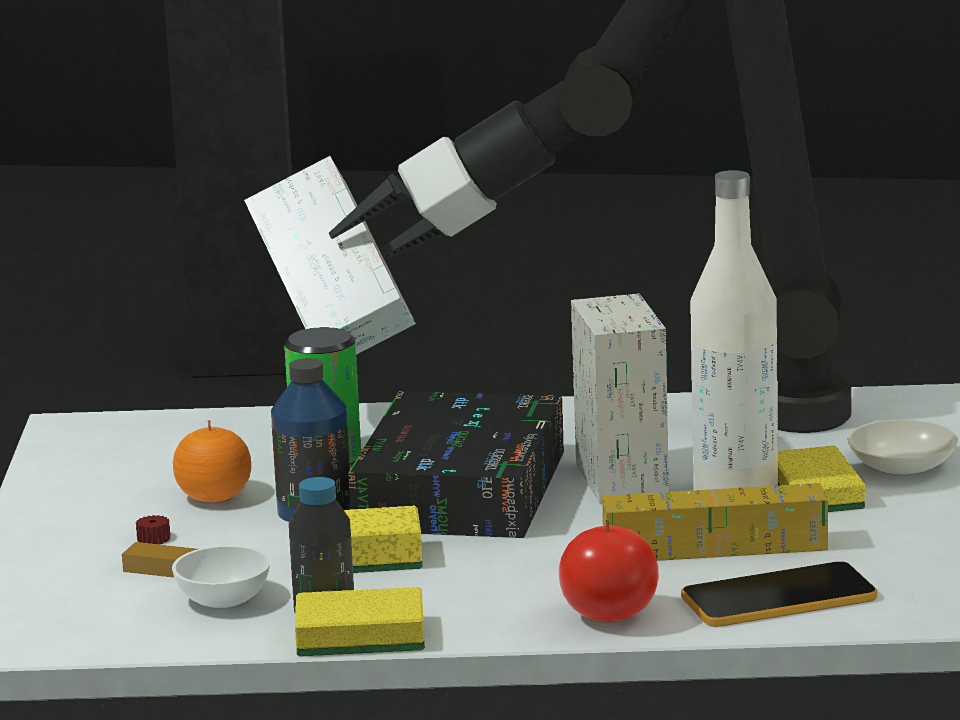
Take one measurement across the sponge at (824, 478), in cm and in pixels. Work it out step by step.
Physical span ~ 7.2 cm
Edges: (778, 483), (858, 476)
Span in pixels = sqrt((858 - 778)**2 + (483 - 476)**2) = 80 px
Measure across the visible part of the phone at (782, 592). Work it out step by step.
Physical span ~ 15.5 cm
Edges: (691, 608), (866, 579)
Span in pixels = sqrt((866 - 691)**2 + (608 - 579)**2) = 177 px
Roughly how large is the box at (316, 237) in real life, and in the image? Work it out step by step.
Physical span ~ 18.4 cm
Edges: (287, 178), (371, 346)
Span in pixels = sqrt((371 - 287)**2 + (346 - 178)**2) = 188 px
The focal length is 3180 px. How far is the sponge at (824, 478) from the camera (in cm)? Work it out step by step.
Depth = focal length * physical span / span in pixels = 3180 * 7.2 / 80 = 286.2 cm
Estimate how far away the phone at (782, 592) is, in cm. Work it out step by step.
Depth = focal length * physical span / span in pixels = 3180 * 15.5 / 177 = 278.5 cm
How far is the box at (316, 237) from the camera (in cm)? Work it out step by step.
Depth = focal length * physical span / span in pixels = 3180 * 18.4 / 188 = 311.2 cm
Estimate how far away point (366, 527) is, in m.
2.74
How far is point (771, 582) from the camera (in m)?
2.67
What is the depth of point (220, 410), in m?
3.13
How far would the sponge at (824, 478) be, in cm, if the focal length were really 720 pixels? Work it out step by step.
Depth = focal length * physical span / span in pixels = 720 * 7.2 / 80 = 64.8 cm
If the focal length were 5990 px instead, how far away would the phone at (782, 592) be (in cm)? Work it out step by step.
Depth = focal length * physical span / span in pixels = 5990 * 15.5 / 177 = 524.5 cm
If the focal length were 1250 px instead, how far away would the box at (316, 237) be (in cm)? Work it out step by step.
Depth = focal length * physical span / span in pixels = 1250 * 18.4 / 188 = 122.3 cm
